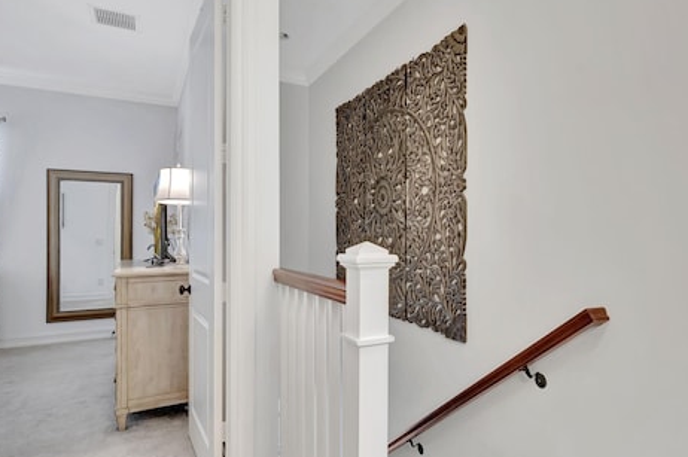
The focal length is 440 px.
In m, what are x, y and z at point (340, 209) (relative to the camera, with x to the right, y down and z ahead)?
(-0.01, -0.15, 3.61)

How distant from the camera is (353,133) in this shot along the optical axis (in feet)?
11.2

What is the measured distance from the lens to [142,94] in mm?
5445

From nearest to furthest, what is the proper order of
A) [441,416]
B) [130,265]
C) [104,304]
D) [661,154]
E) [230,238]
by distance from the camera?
[661,154] < [230,238] < [441,416] < [130,265] < [104,304]

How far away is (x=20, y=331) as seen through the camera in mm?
5076

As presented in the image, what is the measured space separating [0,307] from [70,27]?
9.82ft

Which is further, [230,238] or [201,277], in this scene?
[201,277]

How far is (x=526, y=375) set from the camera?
179 centimetres

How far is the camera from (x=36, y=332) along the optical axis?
5.13 metres

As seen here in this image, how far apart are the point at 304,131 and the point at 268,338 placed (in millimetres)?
2805

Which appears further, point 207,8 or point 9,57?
point 9,57

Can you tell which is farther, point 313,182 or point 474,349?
point 313,182

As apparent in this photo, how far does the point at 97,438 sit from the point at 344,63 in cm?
305

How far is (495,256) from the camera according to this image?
1.99 meters

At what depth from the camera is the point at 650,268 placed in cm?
135

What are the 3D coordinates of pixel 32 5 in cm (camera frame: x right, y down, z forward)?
(-221, -159, 356)

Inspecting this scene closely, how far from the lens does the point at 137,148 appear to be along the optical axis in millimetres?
5485

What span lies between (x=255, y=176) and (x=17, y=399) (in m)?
2.87

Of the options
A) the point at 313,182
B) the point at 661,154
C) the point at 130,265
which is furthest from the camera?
the point at 313,182

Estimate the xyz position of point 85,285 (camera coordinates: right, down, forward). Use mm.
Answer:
(-2884, 657, 5379)

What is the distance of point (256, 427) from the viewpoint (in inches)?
71.7

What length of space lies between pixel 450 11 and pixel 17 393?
3.97m

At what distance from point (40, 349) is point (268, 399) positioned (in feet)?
13.8
